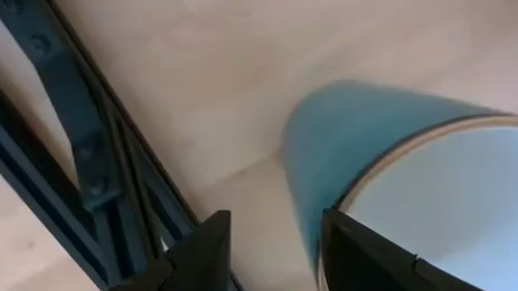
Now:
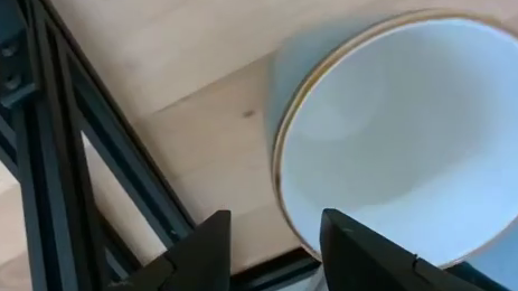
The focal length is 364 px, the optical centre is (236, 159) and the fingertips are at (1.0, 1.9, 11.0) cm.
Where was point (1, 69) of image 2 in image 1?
[81, 174]
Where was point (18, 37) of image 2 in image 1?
[94, 136]
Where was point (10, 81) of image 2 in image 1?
[94, 186]
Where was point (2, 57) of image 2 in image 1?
[81, 160]
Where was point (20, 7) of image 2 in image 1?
[94, 104]
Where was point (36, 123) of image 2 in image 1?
[120, 227]
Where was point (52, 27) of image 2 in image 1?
[118, 117]
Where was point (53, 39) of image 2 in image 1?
[121, 132]
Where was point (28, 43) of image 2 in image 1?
[106, 146]
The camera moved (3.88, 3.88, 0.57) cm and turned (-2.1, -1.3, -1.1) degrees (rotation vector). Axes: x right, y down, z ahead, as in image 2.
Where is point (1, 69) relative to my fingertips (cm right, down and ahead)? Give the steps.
Same point in image 1: (81, 174)
Lens distortion: small
Corrected for the turn = (81, 174) rotated by (2.1, 1.3, 1.1) degrees = (91, 158)
Parallax in x = 91 - 1 = 90 px
Pixels from centre = 91 - 236 = -145 px
Depth = (focal length * move right - pixels from centre * move ahead) / parallax = (364 * 3.88 - (-145) * 0.57) / 90 = (1412.32 - (-82.65)) / 90 = 1494.97 / 90 = 16.6 cm
Right of the camera = (x - centre x) * depth / focal length = (1 - 236) * 16.6 / 364 = -10.7 cm
Down from the camera = (y - centre y) * depth / focal length = (69 - 159) * 16.6 / 364 = -4.1 cm
From the fingertips = (right, down, depth) - fingertips = (-10.7, -4.1, 16.6) - (1.0, 1.9, 11.0) = (-11.7, -6.0, 5.6) cm
Between the fingers? no
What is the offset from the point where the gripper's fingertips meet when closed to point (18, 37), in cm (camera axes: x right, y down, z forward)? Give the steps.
Same point in image 1: (94, 136)
Lens distortion: small
Corrected for the turn = (94, 136) rotated by (2.1, 1.3, 1.1) degrees = (104, 120)
Parallax in x = 104 - 18 = 86 px
Pixels from centre = 104 - 236 = -132 px
Depth = (focal length * move right - pixels from centre * move ahead) / parallax = (364 * 3.88 - (-132) * 0.57) / 86 = (1412.32 - (-75.24)) / 86 = 1487.56 / 86 = 17.3 cm
Right of the camera: about -10.5 cm
Down from the camera: about -5.9 cm
From the fingertips = (right, down, depth) - fingertips = (-10.5, -5.9, 17.3) - (1.0, 1.9, 11.0) = (-11.5, -7.8, 6.3) cm
Between the fingers? no
